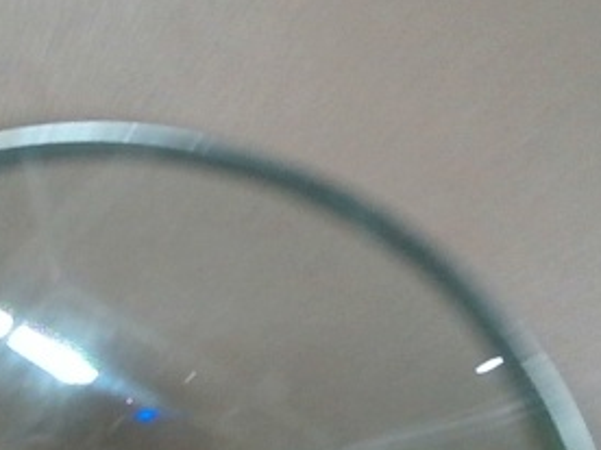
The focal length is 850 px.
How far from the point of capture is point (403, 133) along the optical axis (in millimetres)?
204

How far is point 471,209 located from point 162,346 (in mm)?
79

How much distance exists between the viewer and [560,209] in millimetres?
209

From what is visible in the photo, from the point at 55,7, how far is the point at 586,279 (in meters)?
0.138

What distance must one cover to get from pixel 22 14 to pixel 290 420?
114mm

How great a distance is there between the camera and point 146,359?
0.198 metres

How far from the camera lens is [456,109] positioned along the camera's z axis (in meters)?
0.206

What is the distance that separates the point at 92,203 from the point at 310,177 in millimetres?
51

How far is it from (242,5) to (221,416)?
96mm

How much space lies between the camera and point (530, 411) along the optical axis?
0.209 metres

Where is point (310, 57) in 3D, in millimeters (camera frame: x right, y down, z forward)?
(1, -37, 202)

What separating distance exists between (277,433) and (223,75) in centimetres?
8.6

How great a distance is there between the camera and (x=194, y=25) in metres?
0.198

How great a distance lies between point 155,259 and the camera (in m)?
0.198

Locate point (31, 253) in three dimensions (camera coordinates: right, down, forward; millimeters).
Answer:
(-64, 6, 194)

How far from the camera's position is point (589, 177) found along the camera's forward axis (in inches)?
8.25

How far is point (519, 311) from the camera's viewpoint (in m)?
0.209

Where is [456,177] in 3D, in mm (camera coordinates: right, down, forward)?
(35, -10, 206)
